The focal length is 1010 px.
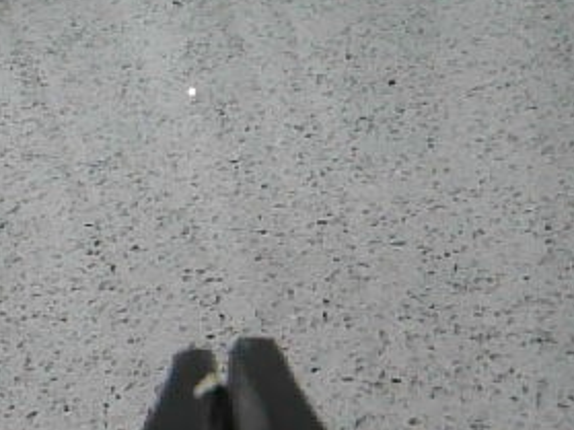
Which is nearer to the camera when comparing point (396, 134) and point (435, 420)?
point (435, 420)

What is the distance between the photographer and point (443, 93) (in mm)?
392

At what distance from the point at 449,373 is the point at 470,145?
101 mm

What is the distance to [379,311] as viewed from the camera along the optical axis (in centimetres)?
31.8

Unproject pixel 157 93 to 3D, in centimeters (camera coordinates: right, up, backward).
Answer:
(-5.4, 5.1, -42.0)

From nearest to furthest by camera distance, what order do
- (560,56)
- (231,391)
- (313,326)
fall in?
(231,391)
(313,326)
(560,56)

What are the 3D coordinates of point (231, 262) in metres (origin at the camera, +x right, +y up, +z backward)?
(-0.019, -0.016, -0.341)

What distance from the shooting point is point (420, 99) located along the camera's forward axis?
1.286 ft

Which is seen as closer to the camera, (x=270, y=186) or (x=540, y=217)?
(x=540, y=217)

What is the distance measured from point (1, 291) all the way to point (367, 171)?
135mm

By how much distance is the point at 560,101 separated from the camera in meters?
0.380

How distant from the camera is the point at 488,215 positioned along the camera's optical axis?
1.122ft

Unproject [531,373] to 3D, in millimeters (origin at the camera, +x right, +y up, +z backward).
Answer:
(68, -44, -295)

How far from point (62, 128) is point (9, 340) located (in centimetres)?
11.1

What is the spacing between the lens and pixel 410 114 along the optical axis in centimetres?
38.7

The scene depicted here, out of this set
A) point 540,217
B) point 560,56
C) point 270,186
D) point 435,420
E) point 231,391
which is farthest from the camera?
point 560,56

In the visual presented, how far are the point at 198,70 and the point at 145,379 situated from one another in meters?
0.162

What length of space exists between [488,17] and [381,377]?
0.621 ft

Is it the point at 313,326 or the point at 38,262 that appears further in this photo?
the point at 38,262

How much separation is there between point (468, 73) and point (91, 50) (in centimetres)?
16.9

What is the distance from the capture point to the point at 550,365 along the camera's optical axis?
0.296 metres

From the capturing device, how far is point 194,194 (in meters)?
0.369

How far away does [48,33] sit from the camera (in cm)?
46.9
